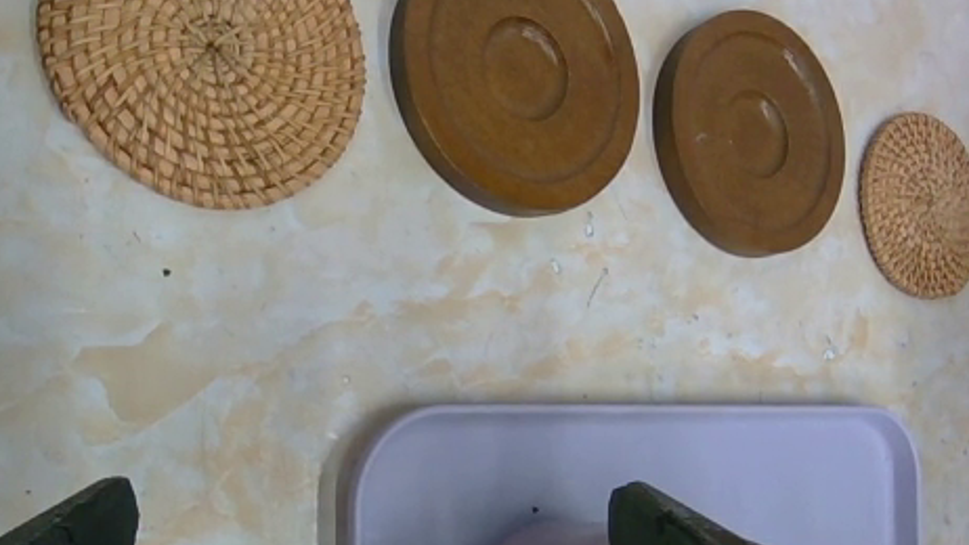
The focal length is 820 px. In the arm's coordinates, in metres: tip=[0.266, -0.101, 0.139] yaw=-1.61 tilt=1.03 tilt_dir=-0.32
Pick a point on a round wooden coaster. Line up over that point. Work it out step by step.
Round wooden coaster: at (512, 61)
Where the gripper would land: (214, 491)
Gap right in the image ~ 0.108 m
Gap up in the image ~ 0.161 m
Image right, in the arm's axes = (cos(yaw), sin(yaw)) = (cos(-1.61), sin(-1.61)) = (-0.039, -0.999)
Image up, in the arm's axes = (-sin(yaw), cos(yaw)) = (0.999, -0.039)
Move = gap right * image right + gap up * image up = 0.108 * (-0.039, -0.999) + 0.161 * (0.999, -0.039) = (0.157, -0.114) m
Goal = tip + move = (0.266, -0.101) + (0.157, -0.114) = (0.423, -0.215) m
Distance to move = sqrt(0.157**2 + (-0.114)**2) = 0.194 m
Lined up before the move (within 0.02 m)? 0.194 >= 0.02, so no
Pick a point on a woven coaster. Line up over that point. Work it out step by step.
Woven coaster: at (200, 38)
Where the gripper would land: (214, 491)
Gap right in the image ~ -0.011 m
Gap up in the image ~ 0.144 m
Image right, in the arm's axes = (cos(yaw), sin(yaw)) = (cos(-1.61), sin(-1.61)) = (-0.039, -0.999)
Image up, in the arm's axes = (-sin(yaw), cos(yaw)) = (0.999, -0.039)
Move = gap right * image right + gap up * image up = -0.011 * (-0.039, -0.999) + 0.144 * (0.999, -0.039) = (0.144, 0.005) m
Goal = tip + move = (0.266, -0.101) + (0.144, 0.005) = (0.410, -0.096) m
Distance to move = sqrt(0.144**2 + 0.005**2) = 0.144 m
Lined up before the move (within 0.02 m)? 0.144 >= 0.02, so no
